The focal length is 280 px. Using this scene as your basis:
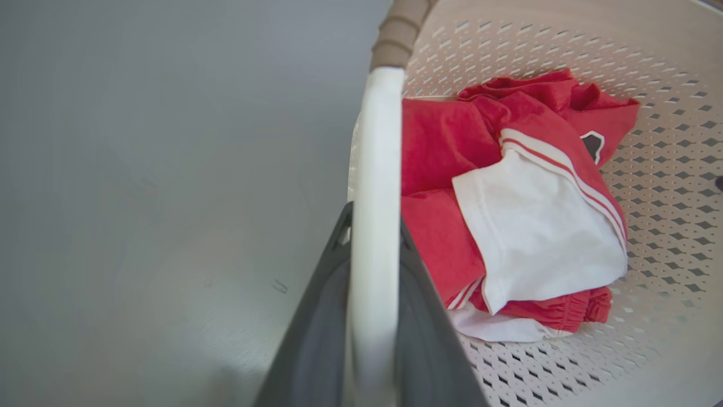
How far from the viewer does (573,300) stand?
19.1 cm

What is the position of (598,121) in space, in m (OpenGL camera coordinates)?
(0.167, 0.051, -0.185)

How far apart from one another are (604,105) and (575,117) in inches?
1.19

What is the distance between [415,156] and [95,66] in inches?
13.39

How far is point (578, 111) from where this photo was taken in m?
0.182

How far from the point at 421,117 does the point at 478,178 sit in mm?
50

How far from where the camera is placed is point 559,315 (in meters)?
0.190

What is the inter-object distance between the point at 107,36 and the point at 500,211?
1.347 feet

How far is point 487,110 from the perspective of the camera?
175mm

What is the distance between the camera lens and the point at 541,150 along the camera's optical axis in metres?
0.160

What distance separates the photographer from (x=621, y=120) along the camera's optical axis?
19.1 centimetres

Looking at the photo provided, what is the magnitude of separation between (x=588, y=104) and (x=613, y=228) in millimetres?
86

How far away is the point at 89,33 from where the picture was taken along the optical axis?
10.73 inches

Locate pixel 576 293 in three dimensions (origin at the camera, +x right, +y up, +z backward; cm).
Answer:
(15.5, -7.0, -19.0)

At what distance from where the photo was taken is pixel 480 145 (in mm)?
168

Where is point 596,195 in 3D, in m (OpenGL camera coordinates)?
(0.152, -0.001, -0.171)

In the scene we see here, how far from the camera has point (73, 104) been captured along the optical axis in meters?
0.261
